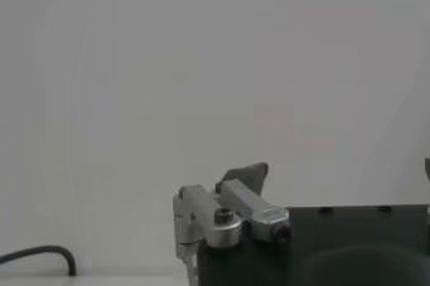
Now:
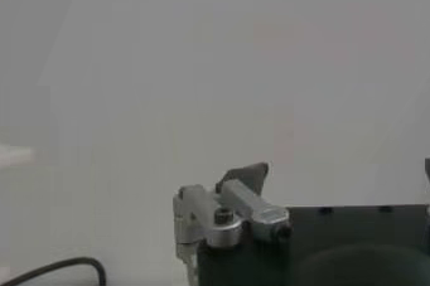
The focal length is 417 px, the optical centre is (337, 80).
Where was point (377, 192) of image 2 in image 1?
[354, 179]
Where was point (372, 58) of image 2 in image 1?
[349, 45]
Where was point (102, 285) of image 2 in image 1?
[72, 274]
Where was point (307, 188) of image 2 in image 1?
[282, 175]
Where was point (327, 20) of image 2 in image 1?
[303, 7]
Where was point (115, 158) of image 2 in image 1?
[85, 144]
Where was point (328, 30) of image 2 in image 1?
[305, 17]
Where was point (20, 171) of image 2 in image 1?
out of view
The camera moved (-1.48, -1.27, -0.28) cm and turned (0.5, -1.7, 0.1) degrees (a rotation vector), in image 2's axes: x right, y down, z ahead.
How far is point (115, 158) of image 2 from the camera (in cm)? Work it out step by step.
Match in image 1: (85, 144)
Lens distortion: small
Without the rotation = (85, 144) rotated by (-0.5, 1.7, -0.1) degrees = (101, 147)
Parallax in x = 101 - 115 = -14 px
Pixels from centre = 101 - 337 = -236 px
Depth = (focal length · move right - pixels from centre · move ahead) / parallax = (417 · (-1.48) - (-236) · (-0.28)) / (-14) = (-617.16 - 66.08) / (-14) = -683.24 / (-14) = 48.8 cm
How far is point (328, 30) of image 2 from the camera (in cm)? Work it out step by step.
Match in image 1: (305, 17)
Lens distortion: small
Without the rotation = (305, 17) rotated by (-0.5, 1.7, -0.1) degrees = (317, 21)
Parallax in x = 317 - 328 = -11 px
Pixels from centre = 317 - 337 = -20 px
Depth = (focal length · move right - pixels from centre · move ahead) / parallax = (417 · (-1.48) - (-20) · (-0.28)) / (-11) = (-617.16 - 5.6) / (-11) = -622.76 / (-11) = 56.6 cm
